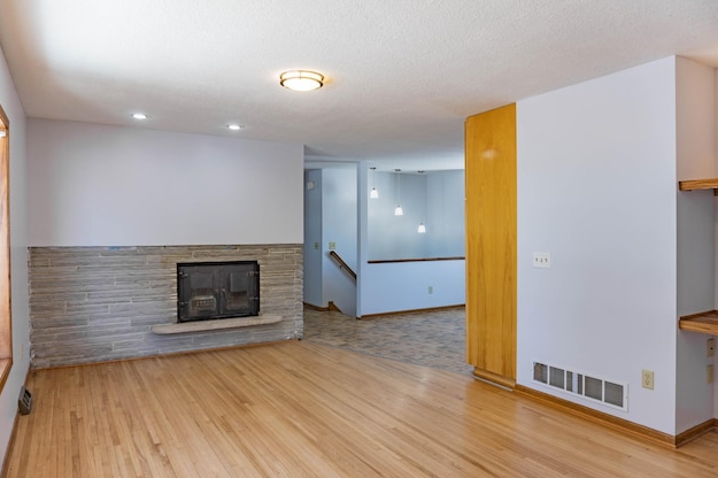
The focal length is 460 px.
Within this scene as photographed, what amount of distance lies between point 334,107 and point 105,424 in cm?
297

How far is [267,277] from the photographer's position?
18.2ft

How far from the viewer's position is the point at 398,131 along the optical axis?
494 cm

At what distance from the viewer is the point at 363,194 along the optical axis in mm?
7157

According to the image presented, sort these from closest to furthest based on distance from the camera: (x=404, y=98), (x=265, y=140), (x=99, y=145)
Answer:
(x=404, y=98) → (x=99, y=145) → (x=265, y=140)

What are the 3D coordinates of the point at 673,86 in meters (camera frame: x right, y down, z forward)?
(1.92, -0.93, 2.81)

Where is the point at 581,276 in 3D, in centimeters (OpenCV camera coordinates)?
(161, 27, 332)

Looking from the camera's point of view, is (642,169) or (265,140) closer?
(642,169)

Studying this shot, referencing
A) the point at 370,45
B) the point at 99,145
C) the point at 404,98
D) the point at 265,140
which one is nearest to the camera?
the point at 370,45

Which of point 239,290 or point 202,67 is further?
point 239,290

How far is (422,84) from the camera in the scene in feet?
11.0

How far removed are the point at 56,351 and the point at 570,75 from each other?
16.7 feet

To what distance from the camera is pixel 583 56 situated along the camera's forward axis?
281 centimetres

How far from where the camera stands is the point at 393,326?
6519mm

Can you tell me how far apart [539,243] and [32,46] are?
364cm

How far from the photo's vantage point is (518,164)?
3.78 metres

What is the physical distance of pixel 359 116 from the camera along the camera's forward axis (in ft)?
14.0

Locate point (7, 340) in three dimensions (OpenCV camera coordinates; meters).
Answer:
(-2.20, 0.64, 2.86)

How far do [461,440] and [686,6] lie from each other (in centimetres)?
264

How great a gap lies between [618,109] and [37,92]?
426 centimetres

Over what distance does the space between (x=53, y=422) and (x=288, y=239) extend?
10.1 ft

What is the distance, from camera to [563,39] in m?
2.56

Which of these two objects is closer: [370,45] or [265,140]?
[370,45]
